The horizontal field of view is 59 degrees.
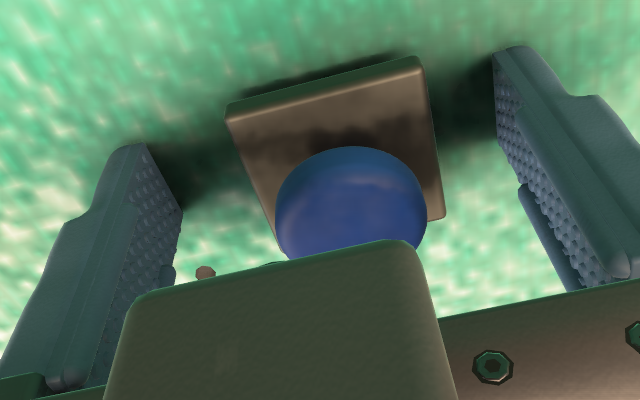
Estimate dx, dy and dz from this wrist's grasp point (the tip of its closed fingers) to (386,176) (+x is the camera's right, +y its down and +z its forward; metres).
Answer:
(0.013, 0.012, -0.036)

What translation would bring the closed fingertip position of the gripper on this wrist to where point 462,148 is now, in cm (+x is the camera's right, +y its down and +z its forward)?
(4.0, 0.2, 0.4)

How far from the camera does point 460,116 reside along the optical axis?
0.508 ft

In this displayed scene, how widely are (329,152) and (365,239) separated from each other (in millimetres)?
22

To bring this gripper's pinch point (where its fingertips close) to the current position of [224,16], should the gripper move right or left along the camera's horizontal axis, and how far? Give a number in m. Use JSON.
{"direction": "left", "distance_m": 0.024}

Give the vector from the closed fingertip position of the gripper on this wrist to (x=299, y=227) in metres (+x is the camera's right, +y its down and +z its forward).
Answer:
(-0.006, 0.023, -0.030)

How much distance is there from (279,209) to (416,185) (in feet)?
0.103

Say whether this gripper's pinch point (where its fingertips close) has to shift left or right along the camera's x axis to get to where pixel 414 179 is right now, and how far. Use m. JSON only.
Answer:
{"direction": "right", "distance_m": 0.021}

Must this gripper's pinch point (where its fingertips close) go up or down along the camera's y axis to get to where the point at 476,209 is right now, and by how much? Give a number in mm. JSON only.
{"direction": "down", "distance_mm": 20}

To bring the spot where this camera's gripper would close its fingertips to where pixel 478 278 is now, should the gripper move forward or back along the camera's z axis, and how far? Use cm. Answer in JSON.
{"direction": "forward", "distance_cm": 4.0}

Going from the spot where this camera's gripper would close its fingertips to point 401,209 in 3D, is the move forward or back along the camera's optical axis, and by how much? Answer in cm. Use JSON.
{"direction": "back", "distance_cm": 3.2}

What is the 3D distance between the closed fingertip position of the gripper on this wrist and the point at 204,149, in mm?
34

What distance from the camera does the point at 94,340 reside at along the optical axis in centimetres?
10.4

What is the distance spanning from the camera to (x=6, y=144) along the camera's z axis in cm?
15.4

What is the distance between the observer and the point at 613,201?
95 mm

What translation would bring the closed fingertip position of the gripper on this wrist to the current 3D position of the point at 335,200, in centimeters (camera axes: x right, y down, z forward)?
(0.2, 1.7, -3.5)

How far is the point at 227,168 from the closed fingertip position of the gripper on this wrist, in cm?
2.9

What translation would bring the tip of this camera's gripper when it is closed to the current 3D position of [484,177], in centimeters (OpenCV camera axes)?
(4.9, 1.0, 1.2)

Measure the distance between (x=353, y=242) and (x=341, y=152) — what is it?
0.022 m

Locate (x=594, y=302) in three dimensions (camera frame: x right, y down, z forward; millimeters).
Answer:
(34, 13, 70)
